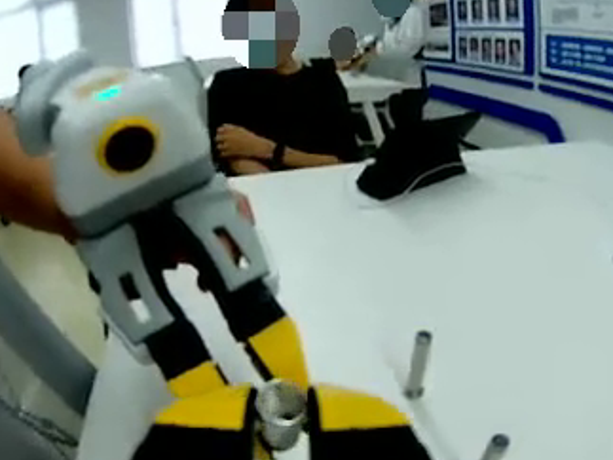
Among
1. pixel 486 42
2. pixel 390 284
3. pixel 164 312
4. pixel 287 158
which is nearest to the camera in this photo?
pixel 164 312

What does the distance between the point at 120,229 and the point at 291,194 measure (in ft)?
1.59

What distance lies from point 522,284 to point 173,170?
1.229 ft

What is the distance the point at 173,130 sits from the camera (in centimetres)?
15.6

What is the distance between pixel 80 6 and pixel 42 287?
3.62 meters

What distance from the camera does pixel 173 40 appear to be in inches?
157.94

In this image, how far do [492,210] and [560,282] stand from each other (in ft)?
0.65

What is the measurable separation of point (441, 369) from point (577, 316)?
0.541 feet

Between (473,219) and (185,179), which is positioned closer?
(185,179)

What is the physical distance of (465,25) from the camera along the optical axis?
9.807ft

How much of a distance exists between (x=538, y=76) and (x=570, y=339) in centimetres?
275.3

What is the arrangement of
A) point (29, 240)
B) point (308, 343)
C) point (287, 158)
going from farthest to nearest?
point (29, 240) > point (287, 158) > point (308, 343)

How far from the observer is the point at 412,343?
1.074ft

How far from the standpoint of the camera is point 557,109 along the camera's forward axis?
2.26m

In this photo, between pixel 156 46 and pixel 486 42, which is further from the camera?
pixel 156 46

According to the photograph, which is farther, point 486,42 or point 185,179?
point 486,42

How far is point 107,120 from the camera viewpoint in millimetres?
135

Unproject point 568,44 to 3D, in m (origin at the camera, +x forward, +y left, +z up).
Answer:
(1.967, -1.717, 1.141)

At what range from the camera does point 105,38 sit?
12.543 feet

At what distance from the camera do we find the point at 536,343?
0.30 meters

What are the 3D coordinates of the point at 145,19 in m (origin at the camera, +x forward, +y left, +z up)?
(3.833, 1.826, 2.375)

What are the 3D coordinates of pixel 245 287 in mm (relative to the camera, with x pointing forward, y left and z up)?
(168, 26, -25)

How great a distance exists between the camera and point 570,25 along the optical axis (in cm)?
189.1
